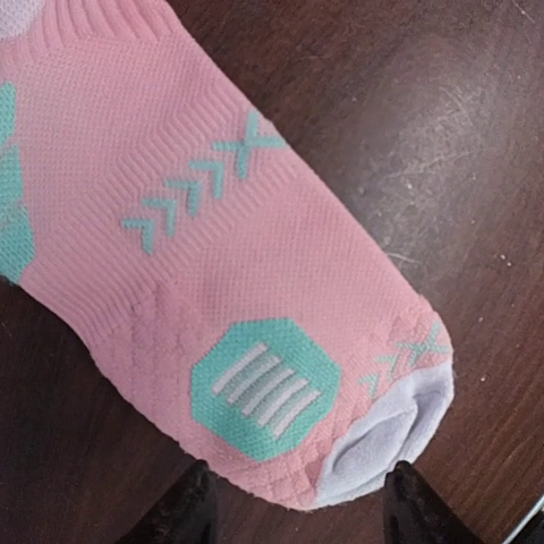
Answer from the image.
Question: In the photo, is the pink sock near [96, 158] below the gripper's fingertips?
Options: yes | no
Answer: no

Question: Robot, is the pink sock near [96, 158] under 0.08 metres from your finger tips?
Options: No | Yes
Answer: No

